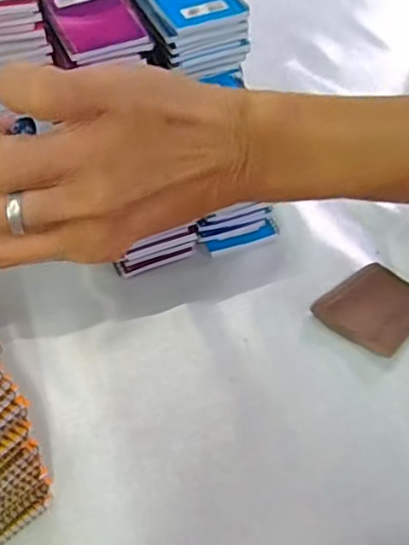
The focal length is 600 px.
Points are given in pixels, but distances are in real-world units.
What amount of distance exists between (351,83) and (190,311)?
0.455 m

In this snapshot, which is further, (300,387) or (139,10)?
(139,10)

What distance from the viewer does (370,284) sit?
632 mm

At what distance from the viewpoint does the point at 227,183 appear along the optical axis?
0.883ft

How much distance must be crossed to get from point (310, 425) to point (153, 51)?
0.419 meters

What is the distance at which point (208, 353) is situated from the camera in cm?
60.1

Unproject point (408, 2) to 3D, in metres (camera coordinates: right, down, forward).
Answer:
(0.323, -0.425, 1.069)

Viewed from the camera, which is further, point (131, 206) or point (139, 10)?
point (139, 10)

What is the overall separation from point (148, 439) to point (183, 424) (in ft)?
0.117

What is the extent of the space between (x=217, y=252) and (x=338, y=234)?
142 mm

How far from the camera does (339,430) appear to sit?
552 mm

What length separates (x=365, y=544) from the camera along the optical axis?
1.596 ft

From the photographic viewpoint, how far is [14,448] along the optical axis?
0.404 m

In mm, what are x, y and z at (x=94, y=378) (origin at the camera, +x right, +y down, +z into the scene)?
(-109, 106, 573)

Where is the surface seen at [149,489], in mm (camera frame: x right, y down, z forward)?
(-48, 192, 504)

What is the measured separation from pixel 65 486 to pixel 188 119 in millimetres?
371

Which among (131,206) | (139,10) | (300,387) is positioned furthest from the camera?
(139,10)

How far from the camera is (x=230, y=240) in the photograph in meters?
0.705

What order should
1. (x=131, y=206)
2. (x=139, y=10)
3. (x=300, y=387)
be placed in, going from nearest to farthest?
(x=131, y=206) → (x=300, y=387) → (x=139, y=10)

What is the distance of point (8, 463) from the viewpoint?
0.404 metres

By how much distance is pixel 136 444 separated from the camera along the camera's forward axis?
1.746 ft

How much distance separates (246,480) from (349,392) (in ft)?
0.446
